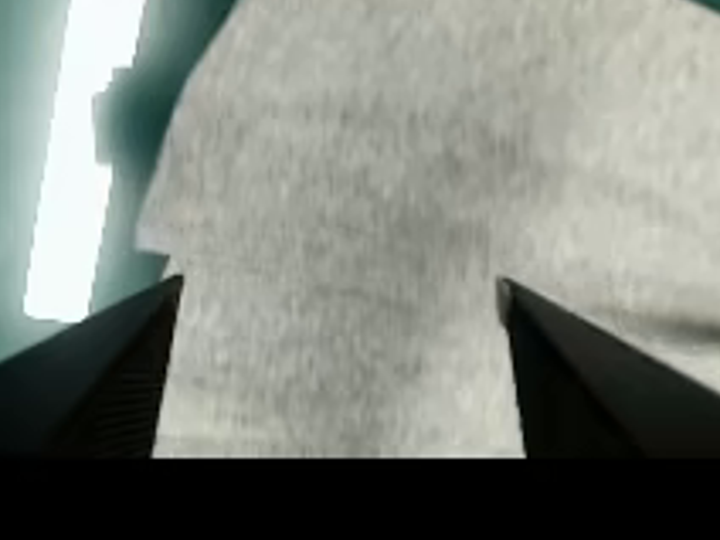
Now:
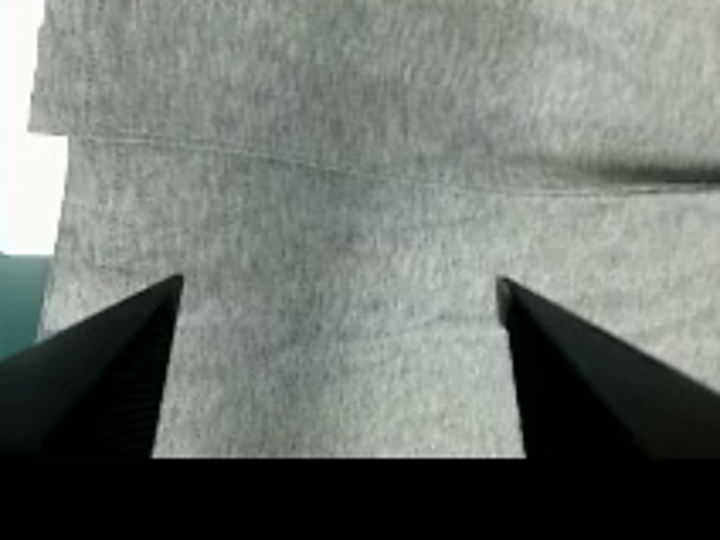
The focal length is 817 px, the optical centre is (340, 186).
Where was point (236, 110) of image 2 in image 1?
[326, 240]
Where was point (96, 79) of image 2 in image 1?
[203, 203]
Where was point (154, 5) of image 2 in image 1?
[266, 139]
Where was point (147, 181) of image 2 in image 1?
[233, 298]
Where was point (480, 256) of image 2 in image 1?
hidden
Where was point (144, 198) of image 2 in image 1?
[227, 314]
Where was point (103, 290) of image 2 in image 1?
[176, 402]
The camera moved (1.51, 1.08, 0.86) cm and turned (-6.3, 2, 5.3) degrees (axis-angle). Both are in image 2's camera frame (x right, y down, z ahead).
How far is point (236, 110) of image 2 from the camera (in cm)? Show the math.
Match in image 1: (326, 240)
Lens distortion: small
With the camera's turn undone = (326, 240) rotated by (6.3, -2, -5.3) degrees = (298, 153)
Shift in x = 298 - 236 = 62 px
Pixels from centre = 298 - 340 = -42 px
Depth = (focal length * move right - pixels from centre * move ahead) / shift = (817 * 1.51 - (-42) * 0.86) / 62 = (1233.67 - (-36.12)) / 62 = 1269.79 / 62 = 20.5 cm
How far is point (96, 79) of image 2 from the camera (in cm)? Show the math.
Match in image 1: (203, 203)
Lens distortion: small
With the camera's turn undone = (203, 203) rotated by (6.3, -2, -5.3) degrees = (171, 127)
Shift in x = 171 - 96 = 75 px
Pixels from centre = 171 - 340 = -169 px
Depth = (focal length * move right - pixels from centre * move ahead) / shift = (817 * 1.51 - (-169) * 0.86) / 75 = (1233.67 - (-145.34)) / 75 = 1379.01 / 75 = 18.4 cm
